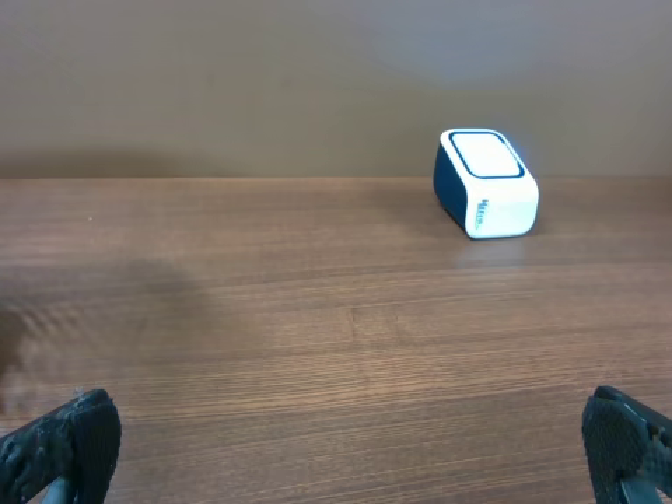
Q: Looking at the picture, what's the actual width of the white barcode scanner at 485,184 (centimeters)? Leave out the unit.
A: 11.3
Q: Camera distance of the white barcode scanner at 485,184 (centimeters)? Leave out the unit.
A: 47.9
